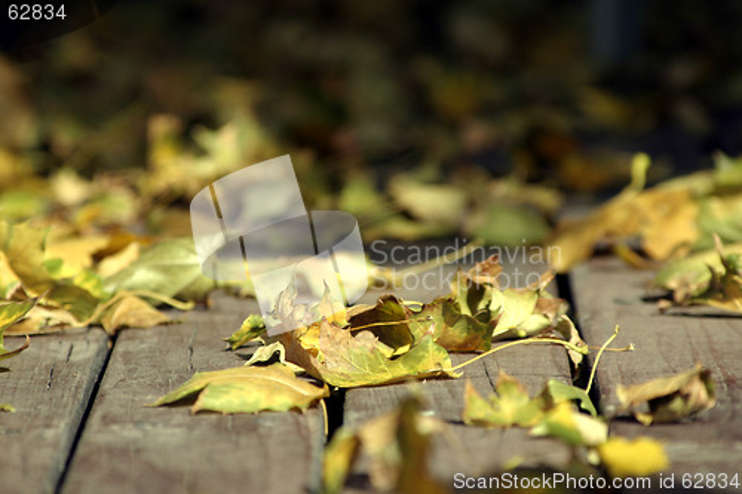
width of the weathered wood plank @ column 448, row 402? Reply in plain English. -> About 14.1 centimeters.
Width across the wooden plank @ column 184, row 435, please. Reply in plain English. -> Something like 13.6 centimeters.
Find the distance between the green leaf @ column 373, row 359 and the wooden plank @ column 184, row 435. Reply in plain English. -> Just about 12.8 centimeters.
